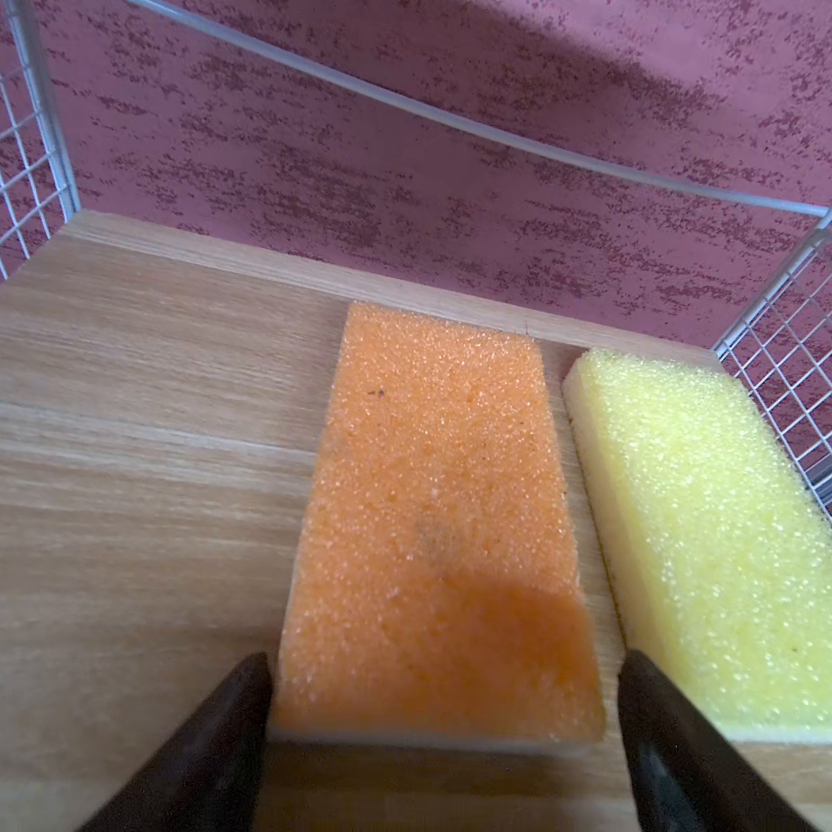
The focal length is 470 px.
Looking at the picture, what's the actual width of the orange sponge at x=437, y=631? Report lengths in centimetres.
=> roughly 6.6 cm
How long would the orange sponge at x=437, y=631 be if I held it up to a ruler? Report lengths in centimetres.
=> Looks like 11.4 cm.
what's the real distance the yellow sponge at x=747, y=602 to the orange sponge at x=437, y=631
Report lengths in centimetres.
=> Around 8.4 cm.
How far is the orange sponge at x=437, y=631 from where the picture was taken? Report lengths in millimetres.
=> That's 97 mm.
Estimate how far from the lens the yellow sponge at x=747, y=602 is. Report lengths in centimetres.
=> About 12.2 cm.
